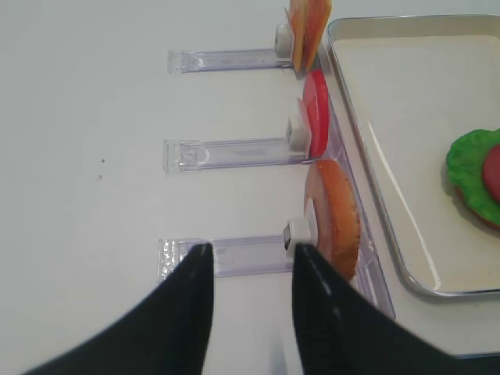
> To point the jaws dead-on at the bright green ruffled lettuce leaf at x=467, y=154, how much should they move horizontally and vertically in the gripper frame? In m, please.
0.206 metres to the right / 0.049 metres down
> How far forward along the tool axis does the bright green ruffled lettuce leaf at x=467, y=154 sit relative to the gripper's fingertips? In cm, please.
~24.0 centimetres
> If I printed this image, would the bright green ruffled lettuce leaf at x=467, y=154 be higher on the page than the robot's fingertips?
yes
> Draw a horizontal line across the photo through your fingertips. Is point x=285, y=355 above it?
no
